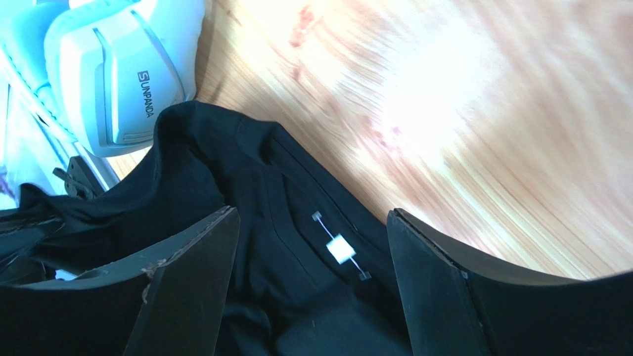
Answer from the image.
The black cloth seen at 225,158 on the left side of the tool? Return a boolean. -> True
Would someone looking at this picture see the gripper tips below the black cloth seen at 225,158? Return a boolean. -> True
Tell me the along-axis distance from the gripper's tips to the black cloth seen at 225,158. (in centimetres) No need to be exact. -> 9 centimetres
